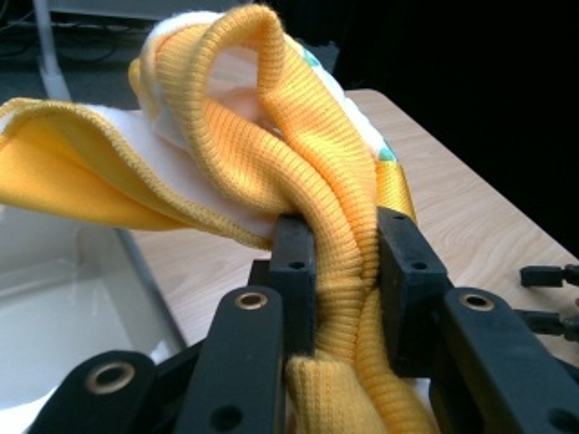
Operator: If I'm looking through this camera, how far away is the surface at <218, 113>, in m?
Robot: That's 0.092 meters.
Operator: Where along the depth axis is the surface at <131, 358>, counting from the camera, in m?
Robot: Approximately 0.060 meters.
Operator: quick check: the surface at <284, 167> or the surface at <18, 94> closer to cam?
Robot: The surface at <284, 167> is nearer.
